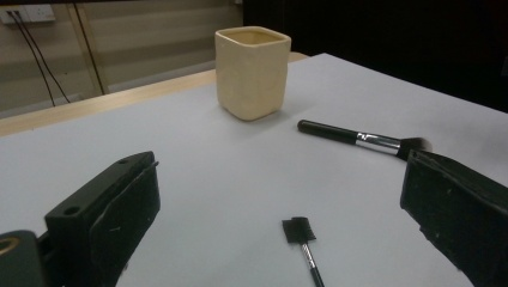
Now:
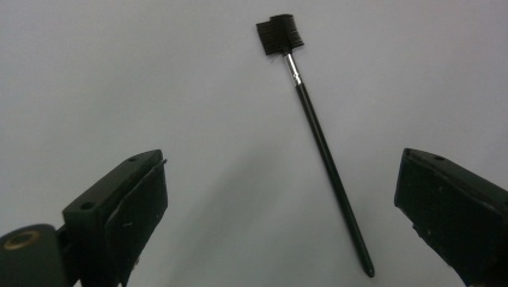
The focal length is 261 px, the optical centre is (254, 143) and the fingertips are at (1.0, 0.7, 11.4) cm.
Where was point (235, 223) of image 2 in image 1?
out of view
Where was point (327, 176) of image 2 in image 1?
out of view
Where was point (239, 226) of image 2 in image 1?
out of view
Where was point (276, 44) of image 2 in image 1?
[295, 236]
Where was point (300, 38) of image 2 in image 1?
[313, 234]
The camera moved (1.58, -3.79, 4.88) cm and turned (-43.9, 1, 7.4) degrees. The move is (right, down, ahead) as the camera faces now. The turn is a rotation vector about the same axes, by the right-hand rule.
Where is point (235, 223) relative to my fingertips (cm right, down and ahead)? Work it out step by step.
Same point in image 1: out of view, so can't triangulate
Depth ~ 14.9 cm
Right of the camera = (x - centre x) * depth / focal length = (235 - 254) * 14.9 / 261 = -1.1 cm
Down from the camera = (y - centre y) * depth / focal length = (223 - 143) * 14.9 / 261 = 4.6 cm
From the fingertips = (right, down, depth) - fingertips = (-1.1, 4.6, 14.9) - (1.0, 0.7, 11.4) = (-2.1, 3.9, 3.5) cm
Between the fingers? no
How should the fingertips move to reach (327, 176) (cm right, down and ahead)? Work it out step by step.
Same point in image 1: out of view, so can't triangulate
Depth ~ 15.3 cm
Right of the camera = (x - centre x) * depth / focal length = (327 - 254) * 15.3 / 261 = 4.3 cm
Down from the camera = (y - centre y) * depth / focal length = (176 - 143) * 15.3 / 261 = 1.9 cm
From the fingertips = (right, down, depth) - fingertips = (4.3, 1.9, 15.3) - (1.0, 0.7, 11.4) = (3.3, 1.2, 3.9) cm
Between the fingers? no
